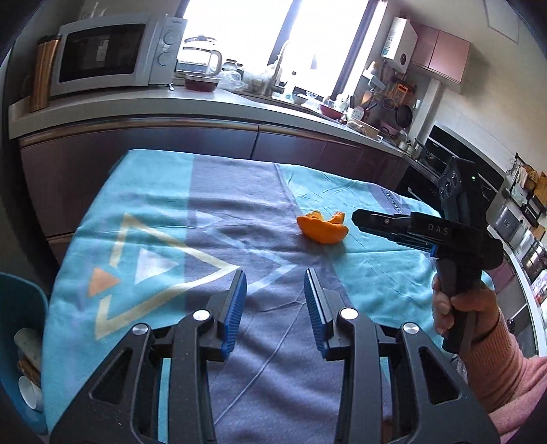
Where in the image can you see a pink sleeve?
[501, 364]

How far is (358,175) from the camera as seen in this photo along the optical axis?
46.90 inches

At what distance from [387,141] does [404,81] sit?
2.819 feet

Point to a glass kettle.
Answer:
(200, 56)

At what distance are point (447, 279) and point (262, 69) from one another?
3.681ft

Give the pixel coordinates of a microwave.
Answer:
(113, 58)

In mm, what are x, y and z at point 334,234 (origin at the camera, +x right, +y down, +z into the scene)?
(78, 19, 269)

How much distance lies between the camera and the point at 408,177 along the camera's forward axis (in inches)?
58.25

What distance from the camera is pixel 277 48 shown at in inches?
39.93

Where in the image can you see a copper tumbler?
[41,72]

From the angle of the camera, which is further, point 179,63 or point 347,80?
point 347,80

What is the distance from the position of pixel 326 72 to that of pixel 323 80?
0.264ft

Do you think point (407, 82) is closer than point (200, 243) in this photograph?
No

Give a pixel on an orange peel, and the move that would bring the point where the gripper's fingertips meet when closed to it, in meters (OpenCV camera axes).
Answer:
(323, 229), offset (0.061, -0.024, 0.131)

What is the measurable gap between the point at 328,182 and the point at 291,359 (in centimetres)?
37.8

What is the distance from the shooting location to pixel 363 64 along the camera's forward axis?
1.308 m

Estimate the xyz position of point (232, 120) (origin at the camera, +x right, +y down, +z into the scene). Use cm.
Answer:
(-12.5, -28.9, 54.5)

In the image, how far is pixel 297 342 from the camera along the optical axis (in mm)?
155

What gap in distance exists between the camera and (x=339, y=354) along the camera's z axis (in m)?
0.066

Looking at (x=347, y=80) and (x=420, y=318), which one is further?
(x=347, y=80)

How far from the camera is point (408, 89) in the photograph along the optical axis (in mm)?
1555

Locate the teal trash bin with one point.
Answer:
(21, 307)

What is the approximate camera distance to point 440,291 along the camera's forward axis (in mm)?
170
